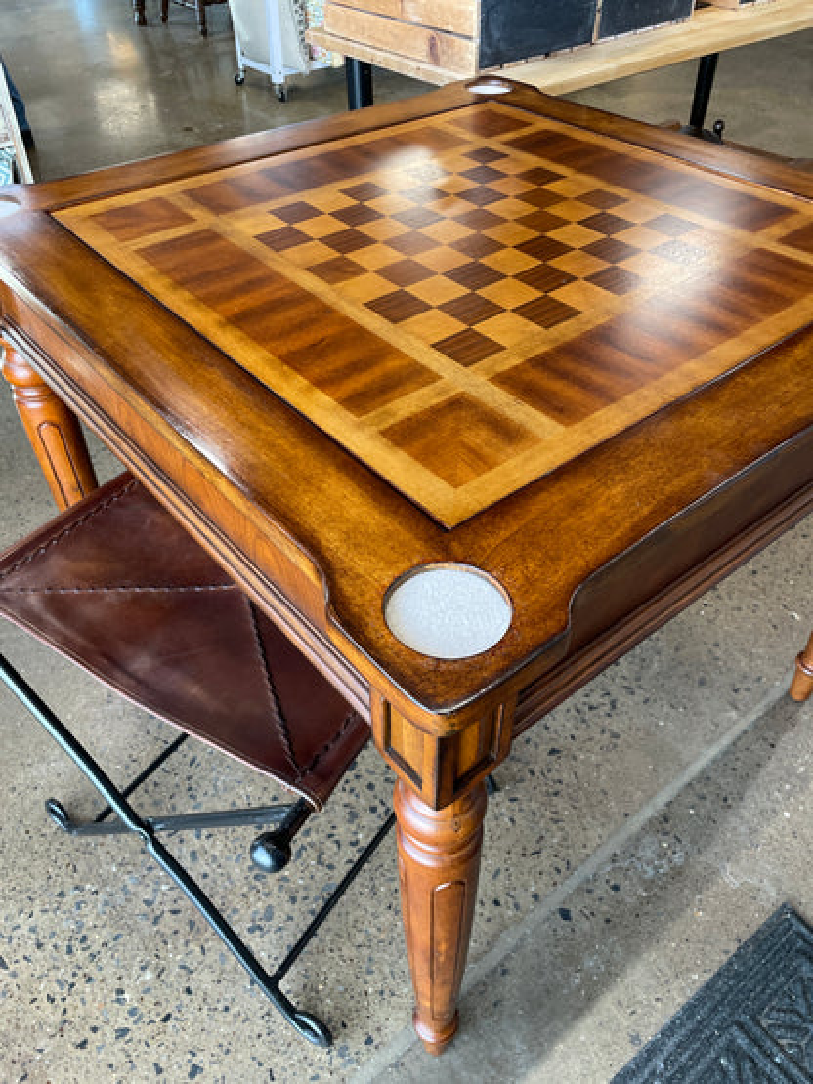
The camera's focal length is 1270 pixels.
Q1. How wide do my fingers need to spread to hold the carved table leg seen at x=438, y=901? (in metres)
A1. 0.067 metres

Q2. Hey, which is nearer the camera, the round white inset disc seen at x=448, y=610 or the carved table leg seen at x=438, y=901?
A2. The round white inset disc

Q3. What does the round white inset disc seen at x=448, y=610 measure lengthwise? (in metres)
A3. 0.103 metres

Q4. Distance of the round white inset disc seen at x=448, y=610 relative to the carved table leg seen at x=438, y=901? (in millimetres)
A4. 321 millimetres

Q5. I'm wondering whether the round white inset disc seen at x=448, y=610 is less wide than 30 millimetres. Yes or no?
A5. No

